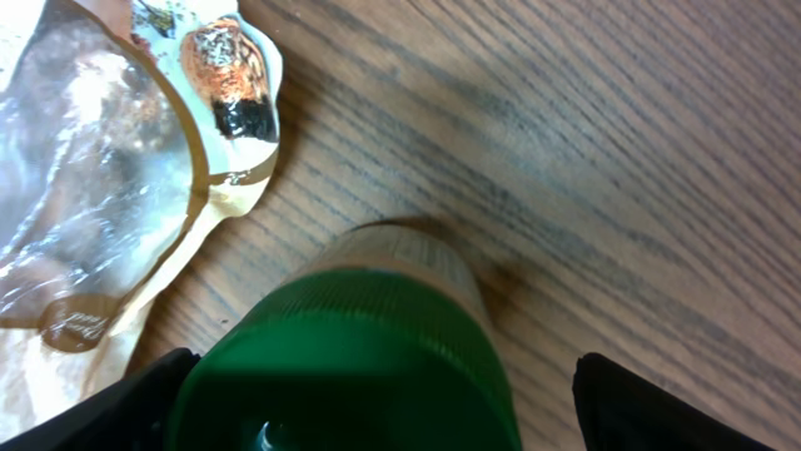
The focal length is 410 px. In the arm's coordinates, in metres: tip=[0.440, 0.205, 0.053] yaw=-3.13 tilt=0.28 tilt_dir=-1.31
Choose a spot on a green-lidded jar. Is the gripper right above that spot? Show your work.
Green-lidded jar: at (354, 367)
Where the gripper would land: (396, 372)
Error right in the image ≈ -0.005 m
Error up in the image ≈ 0.016 m
Image right, in the arm's axes = (cos(yaw), sin(yaw)) = (cos(-3.13), sin(-3.13)) = (-1.000, -0.012)
Image up, in the arm's axes = (-sin(yaw), cos(yaw)) = (0.012, -1.000)
Move = error right × image right + error up × image up = -0.005 × (-1.000, -0.012) + 0.016 × (0.012, -1.000) = (0.005, -0.016) m
New position = tip + move = (0.440, 0.205) + (0.005, -0.016) = (0.445, 0.189) m
Distance to move = √(0.005² + (-0.016)²) = 0.017 m
Lined up (within 0.02 m)? 0.017 < 0.02, so yes
